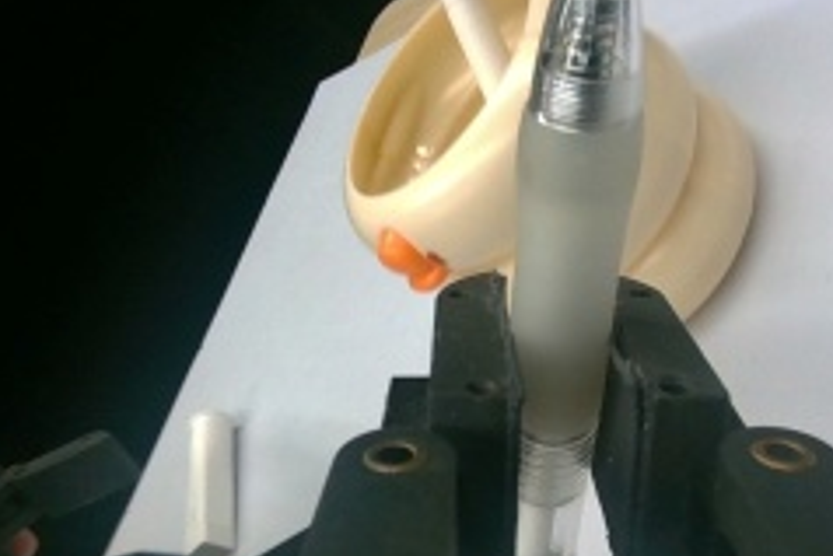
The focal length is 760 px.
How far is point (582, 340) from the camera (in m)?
0.088
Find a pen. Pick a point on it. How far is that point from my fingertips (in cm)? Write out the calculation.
Where the fingertips would meet: at (534, 350), depth ≈ 11.2 cm
Pen: at (582, 117), depth ≈ 7.3 cm
Forward = object depth − fingertip depth = 7.3 − 11.2 = -3.9 cm
Right of the fingertips ≈ 0.1 cm
Down from the fingertips ≈ -2.5 cm
Straight-line distance = √(forward² + right² + down²) = √((-3.9)² + 0.1² + (-2.5)²) = 4.6 cm
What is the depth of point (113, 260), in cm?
118.6
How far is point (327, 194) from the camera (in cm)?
51.0
